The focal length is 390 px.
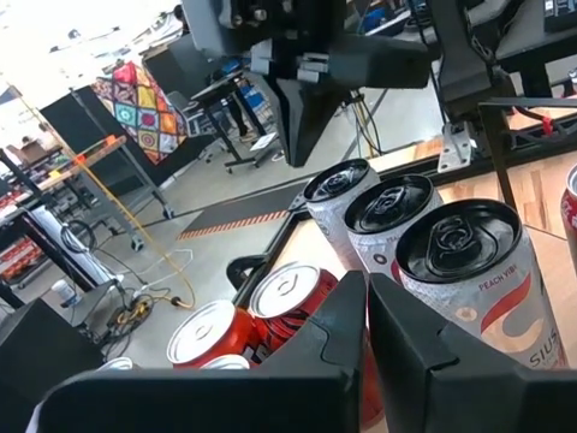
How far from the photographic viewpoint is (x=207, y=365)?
244 mm

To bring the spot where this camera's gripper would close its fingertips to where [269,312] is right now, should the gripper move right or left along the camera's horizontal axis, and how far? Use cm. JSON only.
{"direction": "left", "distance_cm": 3.3}

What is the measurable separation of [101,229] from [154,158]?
4.243ft

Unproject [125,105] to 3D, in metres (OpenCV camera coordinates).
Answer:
(-2.124, -1.464, 5.380)

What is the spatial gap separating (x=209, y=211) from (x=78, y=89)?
2453 mm

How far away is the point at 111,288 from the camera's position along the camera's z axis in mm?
3450

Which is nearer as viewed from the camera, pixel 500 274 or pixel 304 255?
pixel 500 274

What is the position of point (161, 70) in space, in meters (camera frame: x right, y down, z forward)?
(-1.480, -1.725, 4.784)

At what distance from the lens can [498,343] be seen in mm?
151

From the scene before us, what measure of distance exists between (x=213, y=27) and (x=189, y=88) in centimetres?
479.0

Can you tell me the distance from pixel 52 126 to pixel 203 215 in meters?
2.245

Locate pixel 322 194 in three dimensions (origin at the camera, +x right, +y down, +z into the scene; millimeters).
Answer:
(25, -16, 278)

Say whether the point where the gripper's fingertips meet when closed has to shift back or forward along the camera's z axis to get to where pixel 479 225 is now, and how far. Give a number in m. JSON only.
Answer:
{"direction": "forward", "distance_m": 0.054}

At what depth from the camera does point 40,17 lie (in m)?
4.608

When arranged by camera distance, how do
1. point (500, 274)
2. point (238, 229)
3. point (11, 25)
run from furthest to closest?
point (11, 25) → point (238, 229) → point (500, 274)

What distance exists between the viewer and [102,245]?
4.575 m

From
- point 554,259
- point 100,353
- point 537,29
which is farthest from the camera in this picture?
point 100,353

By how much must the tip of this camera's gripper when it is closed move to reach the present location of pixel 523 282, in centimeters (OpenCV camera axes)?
(7.0, 0.6, 3.5)

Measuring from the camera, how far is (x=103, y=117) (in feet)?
16.895

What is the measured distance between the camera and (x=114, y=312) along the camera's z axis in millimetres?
3101

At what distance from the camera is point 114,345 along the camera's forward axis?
8.785 ft

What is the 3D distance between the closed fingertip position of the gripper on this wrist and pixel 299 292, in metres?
0.146

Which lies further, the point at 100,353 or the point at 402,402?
the point at 100,353

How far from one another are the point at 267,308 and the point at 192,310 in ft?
7.847

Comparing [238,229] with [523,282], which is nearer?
[523,282]

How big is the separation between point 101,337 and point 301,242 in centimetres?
270.5

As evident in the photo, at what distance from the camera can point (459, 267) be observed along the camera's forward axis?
0.149 metres
